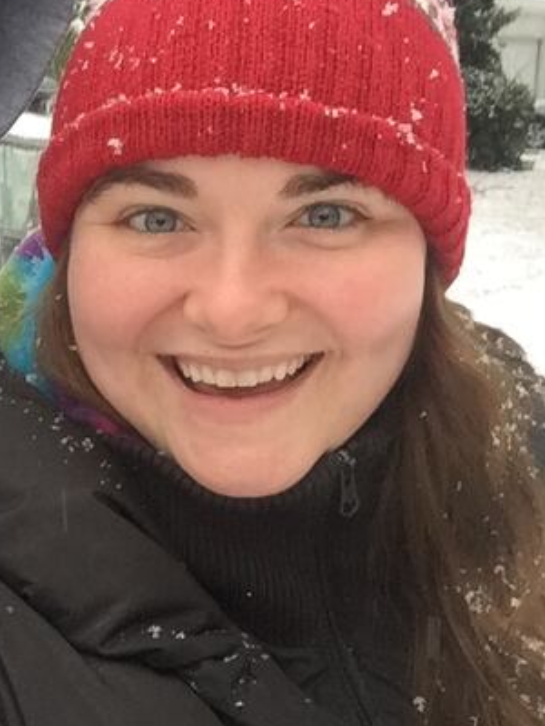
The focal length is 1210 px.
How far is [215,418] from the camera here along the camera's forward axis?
1.48 m

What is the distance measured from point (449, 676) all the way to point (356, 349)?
1.45 ft

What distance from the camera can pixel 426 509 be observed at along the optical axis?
1.69 metres

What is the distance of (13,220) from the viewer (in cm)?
670

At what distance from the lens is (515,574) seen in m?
1.72

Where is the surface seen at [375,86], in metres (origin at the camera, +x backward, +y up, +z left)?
(-1.54, 0.35, -0.13)

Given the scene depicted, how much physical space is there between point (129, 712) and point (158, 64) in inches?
30.8

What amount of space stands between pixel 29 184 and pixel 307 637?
5288 mm

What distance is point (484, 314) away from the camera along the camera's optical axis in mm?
9072

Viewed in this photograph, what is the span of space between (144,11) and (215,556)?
699mm

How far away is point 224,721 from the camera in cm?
129

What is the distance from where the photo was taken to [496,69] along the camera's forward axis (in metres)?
18.1

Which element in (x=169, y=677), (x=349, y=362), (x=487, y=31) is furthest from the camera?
(x=487, y=31)

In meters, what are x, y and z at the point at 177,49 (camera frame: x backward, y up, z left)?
(-1.50, 0.39, 0.12)

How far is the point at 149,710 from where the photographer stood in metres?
1.25

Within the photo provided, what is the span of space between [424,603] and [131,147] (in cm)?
72

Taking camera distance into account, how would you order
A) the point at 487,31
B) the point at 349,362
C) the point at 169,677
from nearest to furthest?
the point at 169,677 < the point at 349,362 < the point at 487,31

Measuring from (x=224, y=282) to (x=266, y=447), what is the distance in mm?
211

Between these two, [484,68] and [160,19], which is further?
[484,68]

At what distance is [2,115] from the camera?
7.06ft

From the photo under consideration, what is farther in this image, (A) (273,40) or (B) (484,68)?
(B) (484,68)

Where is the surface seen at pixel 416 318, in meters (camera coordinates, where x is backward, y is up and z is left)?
(-1.61, 0.06, -0.19)
